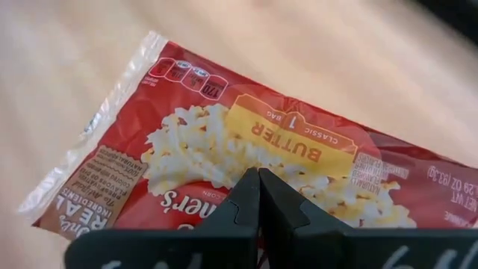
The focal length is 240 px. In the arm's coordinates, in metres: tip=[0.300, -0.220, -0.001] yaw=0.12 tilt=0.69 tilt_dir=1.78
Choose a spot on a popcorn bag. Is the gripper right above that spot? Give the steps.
Popcorn bag: pixel (261, 156)
Where the gripper would land: (260, 177)
Error right in the image: about 0.000 m
Error up in the image: about 0.008 m
Image right, in the arm's axes = (cos(yaw), sin(yaw)) = (cos(0.12), sin(0.12)) = (0.993, 0.120)
Image up, in the arm's axes = (-sin(yaw), cos(yaw)) = (-0.120, 0.993)
Move = error right * image right + error up * image up = 0.000 * (0.993, 0.120) + 0.008 * (-0.120, 0.993) = (-0.001, 0.008) m
New position = tip + move = (0.300, -0.220) + (-0.001, 0.008) = (0.299, -0.212) m
Distance to move = sqrt((-0.001)^2 + 0.008^2) = 0.008 m
Lined up (within 0.02 m)? 0.008 < 0.02, so yes
